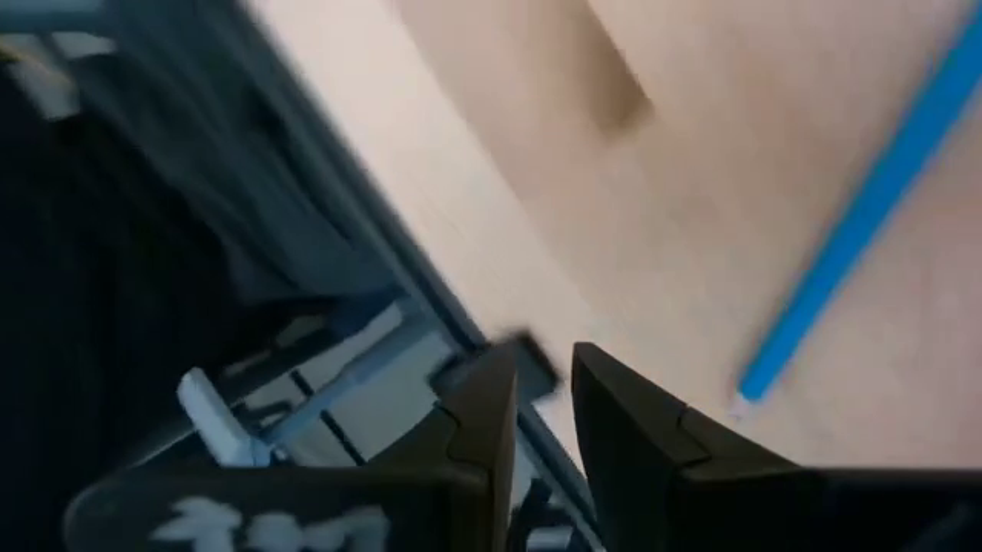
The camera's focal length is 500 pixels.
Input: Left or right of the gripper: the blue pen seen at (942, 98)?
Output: Right
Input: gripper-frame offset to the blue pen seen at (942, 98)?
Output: 78 mm to the right; 55 mm up; 7 mm forward
